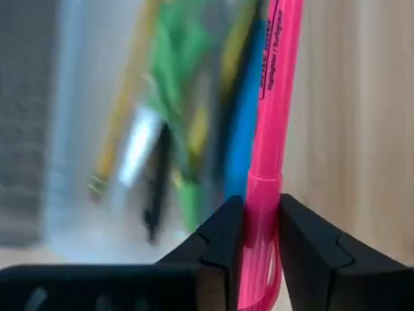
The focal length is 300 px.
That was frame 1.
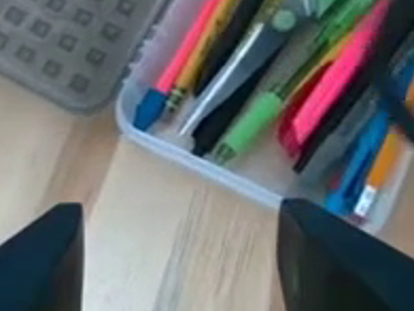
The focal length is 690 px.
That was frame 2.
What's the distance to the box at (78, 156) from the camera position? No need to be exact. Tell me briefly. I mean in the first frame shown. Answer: Depth: 22 cm.
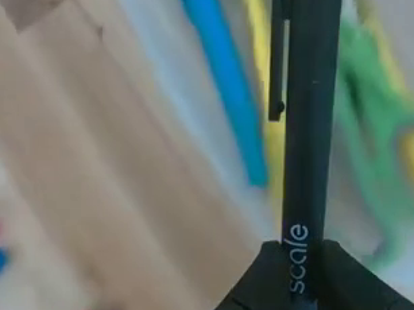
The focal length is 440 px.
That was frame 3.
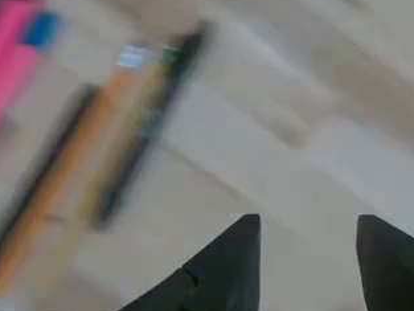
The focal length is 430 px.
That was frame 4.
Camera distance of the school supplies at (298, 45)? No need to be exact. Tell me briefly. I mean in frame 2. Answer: Maybe 36 cm.
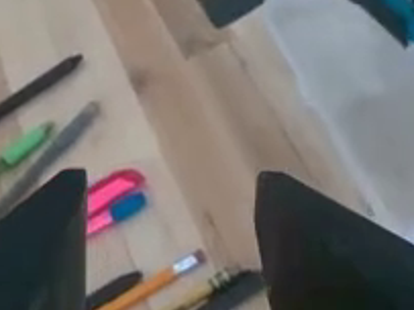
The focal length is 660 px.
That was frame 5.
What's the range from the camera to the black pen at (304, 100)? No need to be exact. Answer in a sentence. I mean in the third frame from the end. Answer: It's about 9 cm away.
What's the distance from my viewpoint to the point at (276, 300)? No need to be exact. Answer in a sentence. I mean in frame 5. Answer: It's 10 cm away.
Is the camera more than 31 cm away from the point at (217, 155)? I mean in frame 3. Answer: No
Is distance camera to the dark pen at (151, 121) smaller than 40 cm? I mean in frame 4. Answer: Yes
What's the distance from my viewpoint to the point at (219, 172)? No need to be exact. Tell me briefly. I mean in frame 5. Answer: About 43 cm from the camera.
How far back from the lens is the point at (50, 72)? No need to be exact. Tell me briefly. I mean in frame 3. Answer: Maybe 23 cm.
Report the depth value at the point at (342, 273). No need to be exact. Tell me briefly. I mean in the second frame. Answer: Estimated at 8 cm.
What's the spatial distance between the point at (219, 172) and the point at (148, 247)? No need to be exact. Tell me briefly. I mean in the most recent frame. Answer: 7 cm or so.
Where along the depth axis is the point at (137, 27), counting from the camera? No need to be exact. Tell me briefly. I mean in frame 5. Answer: Approximately 51 cm.
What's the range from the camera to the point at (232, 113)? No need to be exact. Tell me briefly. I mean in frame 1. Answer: About 18 cm.
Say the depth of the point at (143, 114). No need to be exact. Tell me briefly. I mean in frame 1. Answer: Around 19 cm.
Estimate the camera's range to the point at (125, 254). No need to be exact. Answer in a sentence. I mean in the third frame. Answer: I'd say 22 cm.
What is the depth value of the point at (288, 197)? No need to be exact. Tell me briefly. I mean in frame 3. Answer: 10 cm or so.
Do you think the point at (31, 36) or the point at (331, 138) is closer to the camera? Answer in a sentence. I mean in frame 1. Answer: The point at (331, 138) is closest.
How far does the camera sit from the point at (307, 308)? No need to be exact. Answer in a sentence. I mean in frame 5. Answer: I'd estimate 9 cm.
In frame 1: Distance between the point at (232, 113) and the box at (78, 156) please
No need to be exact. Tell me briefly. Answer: approx 12 cm
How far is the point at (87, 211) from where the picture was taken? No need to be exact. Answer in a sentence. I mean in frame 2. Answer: It's 35 cm away.
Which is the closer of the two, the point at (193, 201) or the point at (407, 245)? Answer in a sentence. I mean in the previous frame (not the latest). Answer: The point at (407, 245) is closest.
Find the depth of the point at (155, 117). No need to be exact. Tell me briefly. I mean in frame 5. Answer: Around 46 cm.
